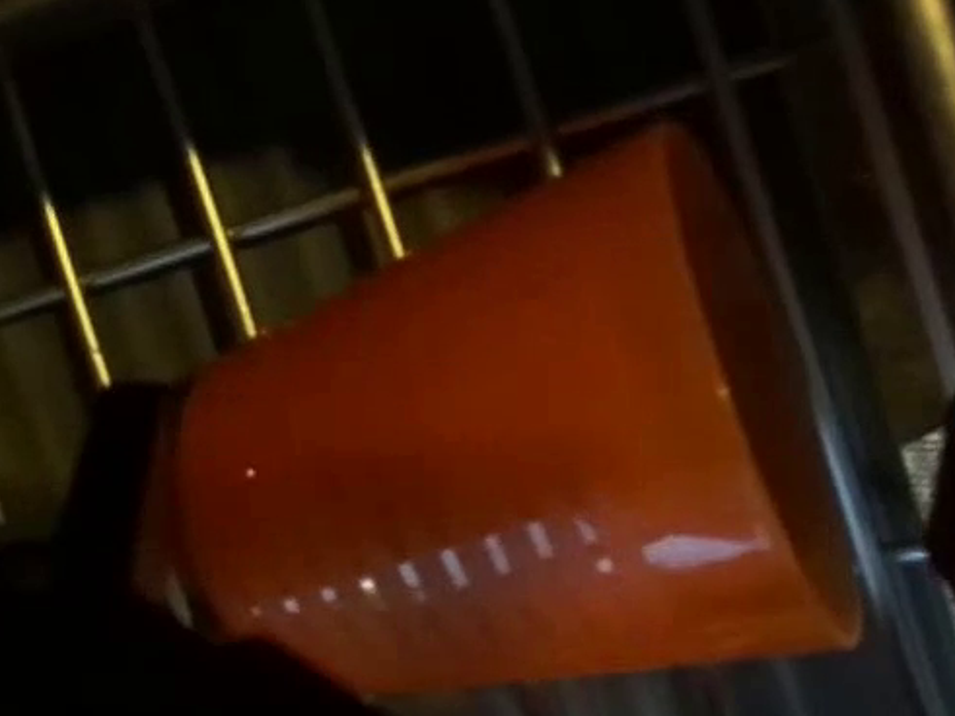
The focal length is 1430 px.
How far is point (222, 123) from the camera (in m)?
0.261
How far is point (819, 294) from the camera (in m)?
0.244
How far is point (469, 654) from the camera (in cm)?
20.1
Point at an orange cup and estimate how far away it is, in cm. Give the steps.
Location: (496, 495)
Endpoints: (389, 268), (591, 674)
Apparent span = sqrt((591 - 389)^2 + (674 - 268)^2) = 453 px
Real span ≈ 6.3 cm
Depth = focal length * real span / apparent span = 1430 * 6.3 / 453 = 19.9 cm
